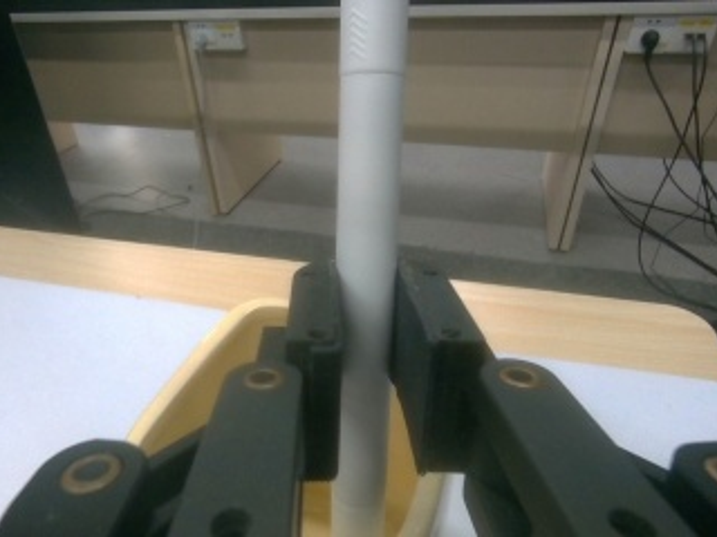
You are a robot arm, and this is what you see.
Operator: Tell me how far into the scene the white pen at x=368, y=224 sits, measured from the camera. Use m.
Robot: About 0.09m
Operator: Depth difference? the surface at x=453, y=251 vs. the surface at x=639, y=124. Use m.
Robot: About 0.24m
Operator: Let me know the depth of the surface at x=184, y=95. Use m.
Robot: About 1.46m
